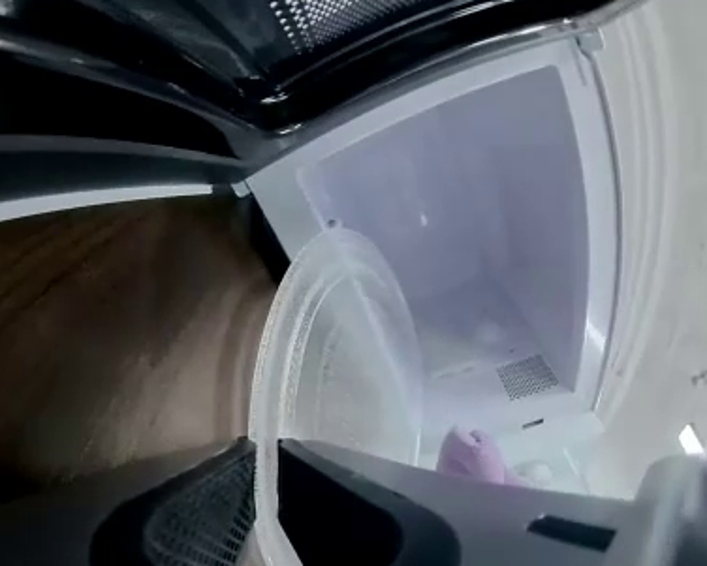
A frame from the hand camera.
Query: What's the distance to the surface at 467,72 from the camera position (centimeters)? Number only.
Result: 13.9
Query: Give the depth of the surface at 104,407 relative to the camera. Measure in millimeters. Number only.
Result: 54
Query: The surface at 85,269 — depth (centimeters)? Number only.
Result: 6.0
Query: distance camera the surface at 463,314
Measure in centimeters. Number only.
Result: 42.5
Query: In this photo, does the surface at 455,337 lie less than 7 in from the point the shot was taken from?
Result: no
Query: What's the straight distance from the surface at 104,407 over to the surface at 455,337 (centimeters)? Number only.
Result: 40.0
